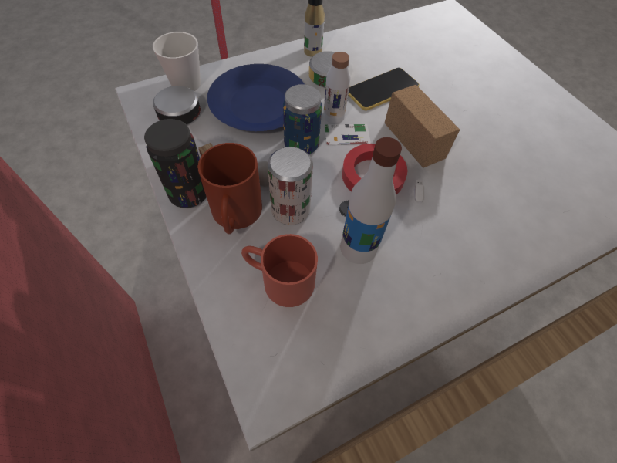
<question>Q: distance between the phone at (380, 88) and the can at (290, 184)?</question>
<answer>15.9 inches</answer>
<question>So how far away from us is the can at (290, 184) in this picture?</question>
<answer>21.9 inches</answer>
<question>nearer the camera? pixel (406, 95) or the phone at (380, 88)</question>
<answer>pixel (406, 95)</answer>
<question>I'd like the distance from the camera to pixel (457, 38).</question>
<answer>37.4 inches</answer>
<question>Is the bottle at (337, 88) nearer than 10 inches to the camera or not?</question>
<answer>no</answer>
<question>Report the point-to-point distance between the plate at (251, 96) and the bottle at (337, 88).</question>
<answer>7.8 inches</answer>
